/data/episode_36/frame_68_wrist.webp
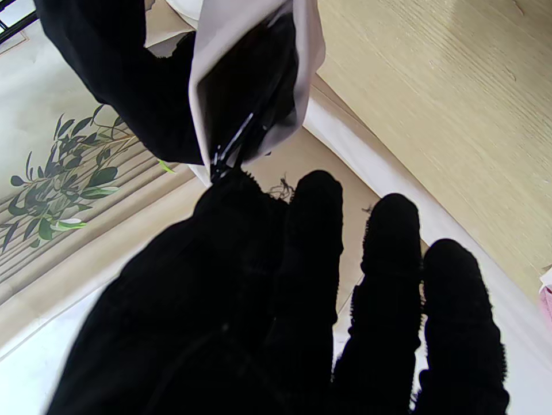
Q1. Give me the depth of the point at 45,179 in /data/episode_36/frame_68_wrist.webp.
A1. 0.584 metres from the camera.

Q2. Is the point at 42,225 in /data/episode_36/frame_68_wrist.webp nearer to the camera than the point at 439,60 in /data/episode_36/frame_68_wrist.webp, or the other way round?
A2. It looks like the point at 439,60 in /data/episode_36/frame_68_wrist.webp is nearer.

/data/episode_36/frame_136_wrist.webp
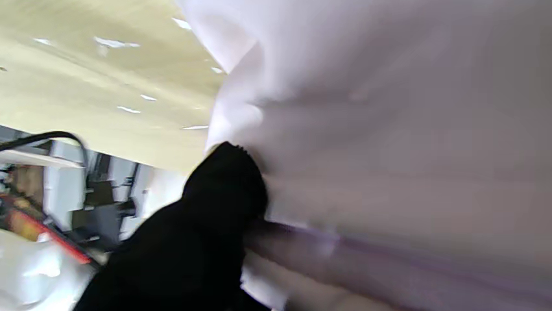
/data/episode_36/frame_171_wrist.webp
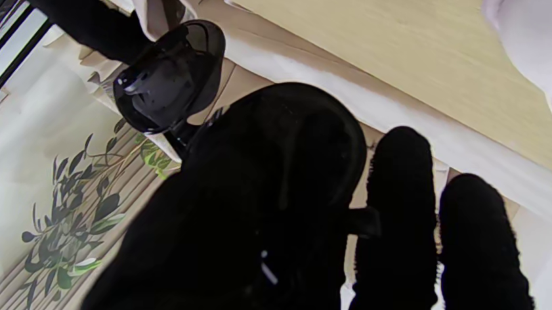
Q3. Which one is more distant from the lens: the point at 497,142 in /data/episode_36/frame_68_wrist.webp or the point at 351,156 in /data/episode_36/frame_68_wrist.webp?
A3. I think the point at 351,156 in /data/episode_36/frame_68_wrist.webp.

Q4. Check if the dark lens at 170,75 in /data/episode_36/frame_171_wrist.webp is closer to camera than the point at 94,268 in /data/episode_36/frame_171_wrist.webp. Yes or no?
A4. yes

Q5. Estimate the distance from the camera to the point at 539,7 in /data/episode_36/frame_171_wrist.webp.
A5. That's 0.152 metres.

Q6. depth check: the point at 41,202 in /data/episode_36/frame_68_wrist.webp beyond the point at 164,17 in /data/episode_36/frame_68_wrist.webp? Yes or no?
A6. no

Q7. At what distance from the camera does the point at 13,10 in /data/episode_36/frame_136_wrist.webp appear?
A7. 0.262 metres, roughly.

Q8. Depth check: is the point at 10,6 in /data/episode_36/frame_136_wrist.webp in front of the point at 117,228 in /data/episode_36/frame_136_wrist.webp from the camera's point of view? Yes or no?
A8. yes

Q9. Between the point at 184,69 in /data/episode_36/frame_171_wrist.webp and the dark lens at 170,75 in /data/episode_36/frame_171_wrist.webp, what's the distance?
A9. About 0.009 metres apart.

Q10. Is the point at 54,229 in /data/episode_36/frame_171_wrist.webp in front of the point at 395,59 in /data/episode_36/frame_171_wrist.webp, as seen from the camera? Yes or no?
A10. no

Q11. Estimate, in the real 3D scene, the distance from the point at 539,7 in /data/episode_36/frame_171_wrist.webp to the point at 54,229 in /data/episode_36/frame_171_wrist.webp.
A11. I get 0.733 metres.

